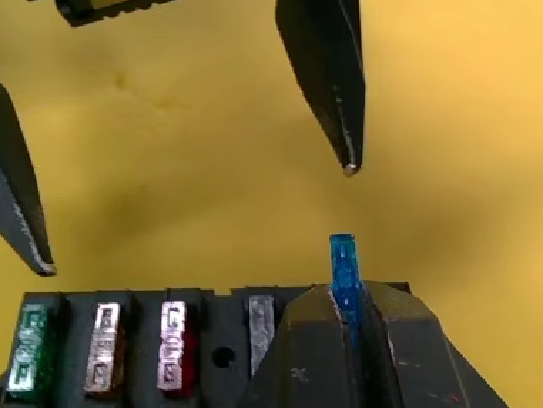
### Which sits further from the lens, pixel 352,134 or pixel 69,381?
pixel 352,134

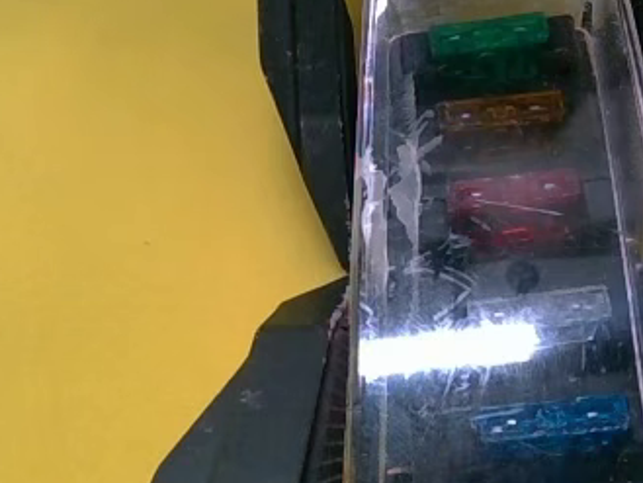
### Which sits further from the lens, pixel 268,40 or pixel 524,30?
pixel 268,40

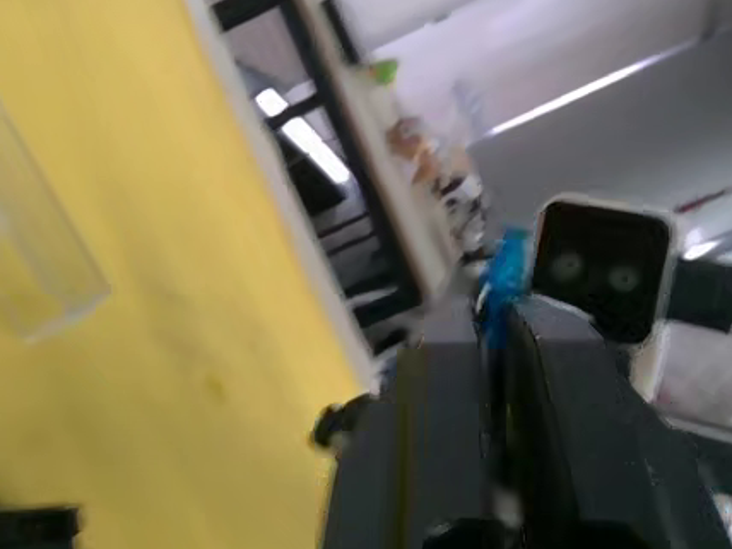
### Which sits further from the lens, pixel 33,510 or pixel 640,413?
pixel 33,510

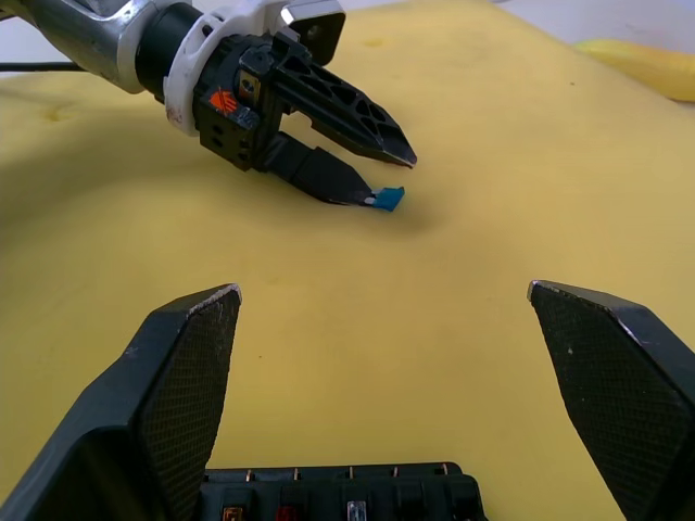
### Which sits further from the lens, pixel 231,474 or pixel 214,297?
pixel 231,474

